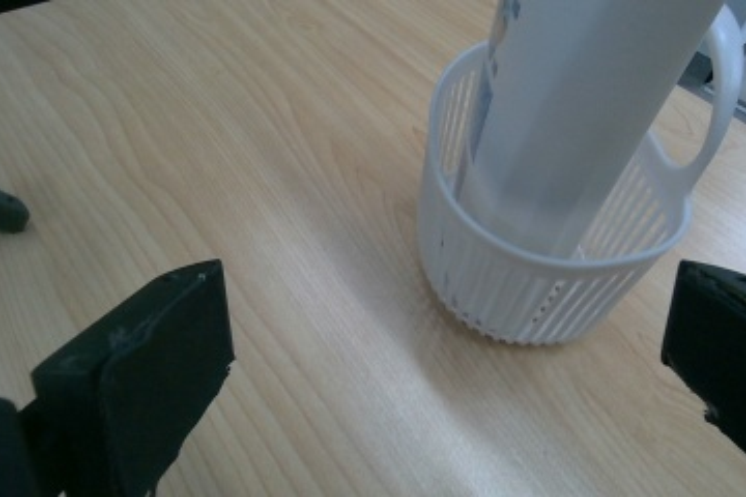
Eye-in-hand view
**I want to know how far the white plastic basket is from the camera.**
~183 millimetres.

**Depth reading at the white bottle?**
~123 millimetres.

